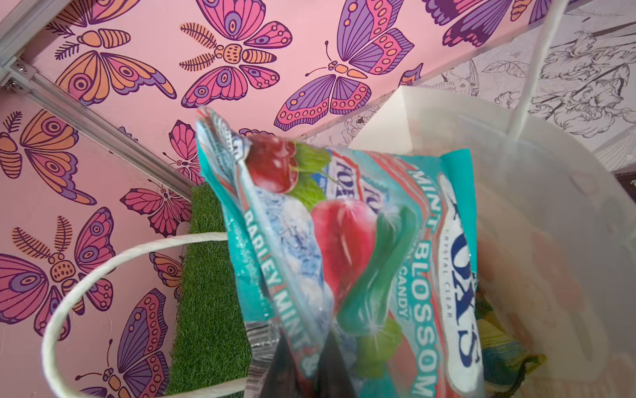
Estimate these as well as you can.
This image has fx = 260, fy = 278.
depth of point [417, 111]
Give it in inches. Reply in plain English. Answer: About 6.3 in.
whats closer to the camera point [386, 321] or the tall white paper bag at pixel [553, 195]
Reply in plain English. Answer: Point [386, 321], by the look of it.
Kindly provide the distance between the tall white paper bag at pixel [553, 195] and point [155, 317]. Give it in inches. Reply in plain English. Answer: Looks like 24.1 in.
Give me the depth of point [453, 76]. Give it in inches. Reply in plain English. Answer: About 19.2 in.
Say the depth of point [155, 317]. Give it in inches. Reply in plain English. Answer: Roughly 19.7 in from the viewpoint.
